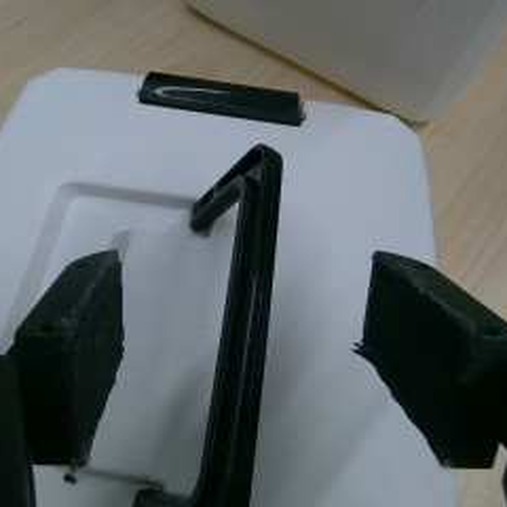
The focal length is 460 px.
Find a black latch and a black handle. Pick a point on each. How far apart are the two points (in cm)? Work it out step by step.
Black latch: at (222, 98), depth ≈ 19.5 cm
Black handle: at (248, 317), depth ≈ 8.5 cm
Difference across the image ≈ 7.8 cm
Depth difference = 19.5 - 8.5 = 11.0 cm
Straight-line distance = sqrt(difference across the image^2 + depth difference^2) = sqrt(7.8^2 + 11.0^2) = 13.5 cm
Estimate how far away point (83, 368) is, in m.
0.074
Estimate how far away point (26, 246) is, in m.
0.163
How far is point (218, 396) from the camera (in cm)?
8.1
